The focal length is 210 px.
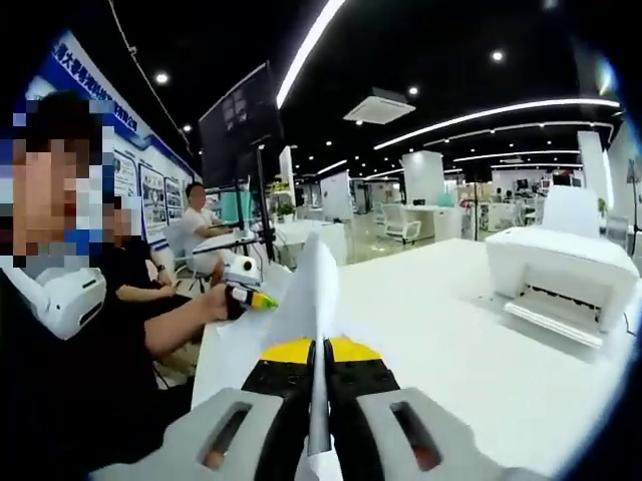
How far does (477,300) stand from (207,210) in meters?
2.314

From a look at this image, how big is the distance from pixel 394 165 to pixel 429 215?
232.3 centimetres

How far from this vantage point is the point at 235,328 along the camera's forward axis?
41.6 cm

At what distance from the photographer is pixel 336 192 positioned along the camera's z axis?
2852mm

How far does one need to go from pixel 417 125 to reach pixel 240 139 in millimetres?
4481

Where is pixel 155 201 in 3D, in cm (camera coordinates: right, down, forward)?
(-242.5, -61.9, 239.2)

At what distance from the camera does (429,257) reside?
749 mm

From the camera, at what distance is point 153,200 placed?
7.604 feet

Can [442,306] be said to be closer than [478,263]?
Yes

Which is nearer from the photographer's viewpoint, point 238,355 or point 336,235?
point 238,355

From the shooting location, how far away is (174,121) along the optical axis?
2590 mm

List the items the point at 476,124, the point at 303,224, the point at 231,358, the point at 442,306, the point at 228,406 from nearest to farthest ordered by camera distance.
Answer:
the point at 228,406 < the point at 231,358 < the point at 442,306 < the point at 303,224 < the point at 476,124

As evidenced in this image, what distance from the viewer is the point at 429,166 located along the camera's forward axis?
5.017 meters

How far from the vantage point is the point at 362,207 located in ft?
16.855

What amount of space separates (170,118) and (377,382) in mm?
4055

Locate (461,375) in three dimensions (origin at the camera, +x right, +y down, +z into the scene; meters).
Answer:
(0.201, 0.187, 0.205)

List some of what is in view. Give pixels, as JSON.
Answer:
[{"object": "white desktop printer", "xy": [562, 271]}, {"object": "sheets", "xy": [313, 291]}]

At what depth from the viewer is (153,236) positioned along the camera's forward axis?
2240mm
